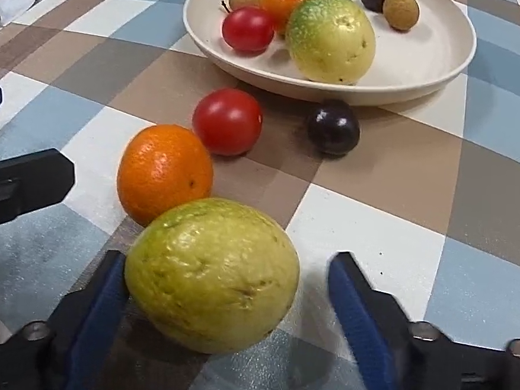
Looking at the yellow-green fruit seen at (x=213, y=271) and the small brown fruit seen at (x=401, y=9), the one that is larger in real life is the yellow-green fruit.
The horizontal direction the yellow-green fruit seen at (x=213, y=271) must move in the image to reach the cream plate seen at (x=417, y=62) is right.
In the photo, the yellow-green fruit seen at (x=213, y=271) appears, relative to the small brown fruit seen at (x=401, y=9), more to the left.
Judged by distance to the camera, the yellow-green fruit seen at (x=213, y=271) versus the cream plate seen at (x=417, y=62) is closer.
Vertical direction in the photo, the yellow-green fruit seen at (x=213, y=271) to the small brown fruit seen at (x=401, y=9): up.
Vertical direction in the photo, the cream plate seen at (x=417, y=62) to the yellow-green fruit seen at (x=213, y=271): down.
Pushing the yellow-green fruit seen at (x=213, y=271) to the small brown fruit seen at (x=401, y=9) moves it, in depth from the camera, farther
